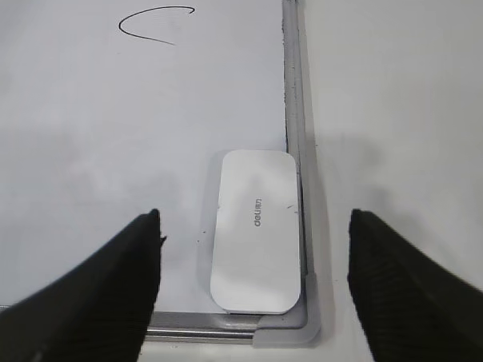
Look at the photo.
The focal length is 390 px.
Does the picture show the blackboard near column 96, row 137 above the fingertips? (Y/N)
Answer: Y.
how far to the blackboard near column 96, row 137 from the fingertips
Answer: The blackboard near column 96, row 137 is 296 mm away.
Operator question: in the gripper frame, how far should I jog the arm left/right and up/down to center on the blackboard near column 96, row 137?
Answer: You'd move 144 mm left and 65 mm down.
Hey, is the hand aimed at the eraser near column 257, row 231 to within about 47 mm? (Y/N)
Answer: N
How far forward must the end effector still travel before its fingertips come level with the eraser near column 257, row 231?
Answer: The eraser near column 257, row 231: 138 mm.
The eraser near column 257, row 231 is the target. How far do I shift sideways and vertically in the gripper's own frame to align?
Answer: Move 5 mm right and 96 mm down.
